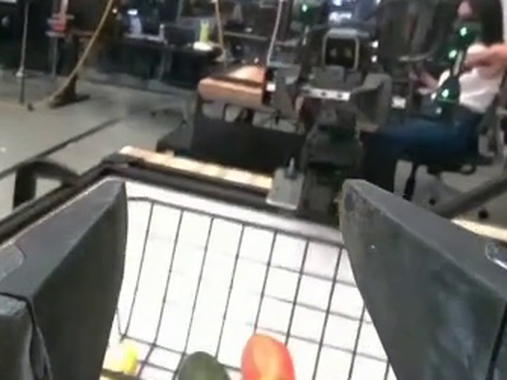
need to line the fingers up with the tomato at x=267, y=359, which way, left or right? right
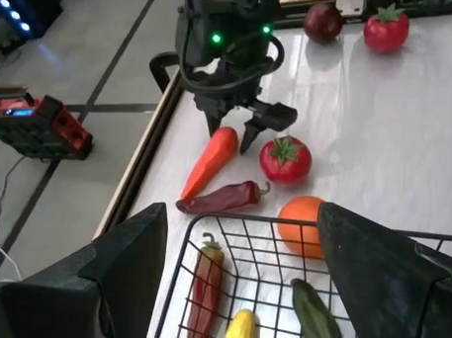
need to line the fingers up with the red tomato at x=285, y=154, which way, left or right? right
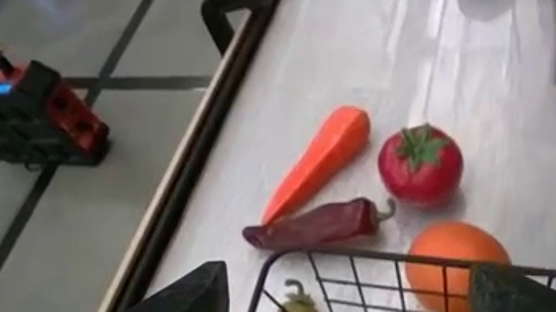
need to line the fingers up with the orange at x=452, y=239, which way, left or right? right
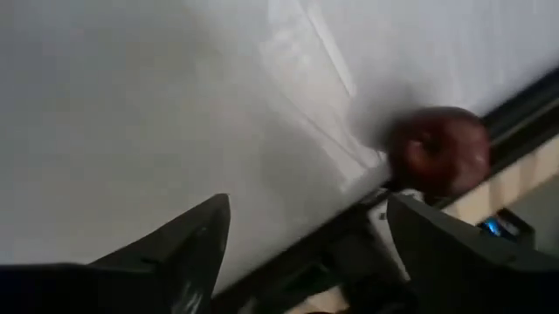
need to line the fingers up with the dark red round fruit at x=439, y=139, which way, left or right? right
